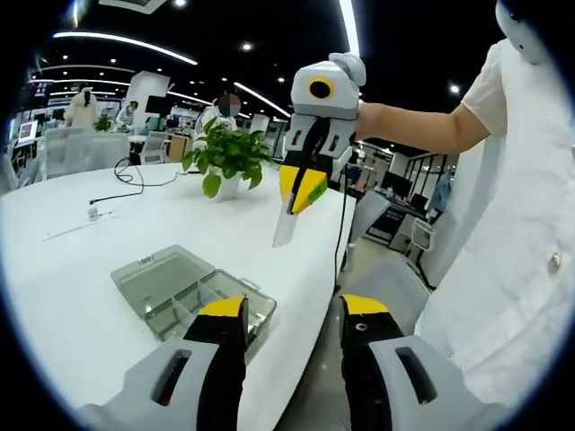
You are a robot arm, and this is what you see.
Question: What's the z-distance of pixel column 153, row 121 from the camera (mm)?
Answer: 2611mm

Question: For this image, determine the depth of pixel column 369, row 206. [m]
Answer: 1.254m

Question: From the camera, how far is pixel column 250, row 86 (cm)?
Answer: 431.2cm

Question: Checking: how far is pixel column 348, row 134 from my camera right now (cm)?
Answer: 19.5cm

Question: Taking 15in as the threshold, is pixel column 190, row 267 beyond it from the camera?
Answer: No

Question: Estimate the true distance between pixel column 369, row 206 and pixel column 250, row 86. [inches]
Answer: 195.1in

